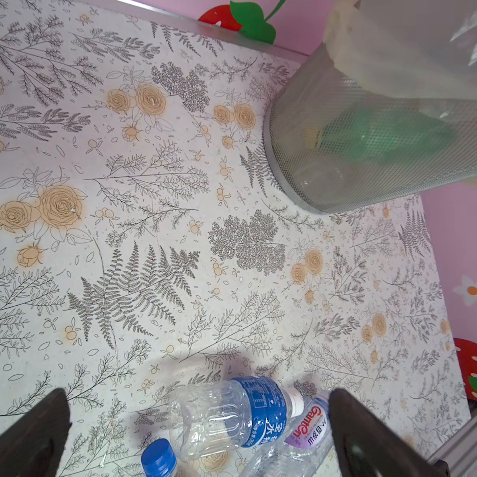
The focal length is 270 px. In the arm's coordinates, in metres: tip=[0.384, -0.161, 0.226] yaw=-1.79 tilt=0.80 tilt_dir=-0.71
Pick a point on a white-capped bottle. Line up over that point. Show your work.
White-capped bottle: pixel (237, 413)
Where the gripper would land: (117, 340)
Error right in the picture ≈ 0.112 m
Error up in the picture ≈ -0.067 m
Picture right, in the arm's axes = (cos(yaw), sin(yaw)) = (cos(-1.79), sin(-1.79)) = (-0.217, -0.976)
Picture up, in the arm's axes = (-sin(yaw), cos(yaw)) = (0.976, -0.217)
Move = error right · picture right + error up · picture up = 0.112 · (-0.217, -0.976) + (-0.067) · (0.976, -0.217) = (-0.090, -0.095) m
Target = tip + move = (0.384, -0.161) + (-0.090, -0.095) = (0.294, -0.256) m
Length of the move = √((-0.090)² + (-0.095)²) = 0.131 m
Lined up to begin with (within 0.02 m)? 0.131 ≥ 0.02, so no
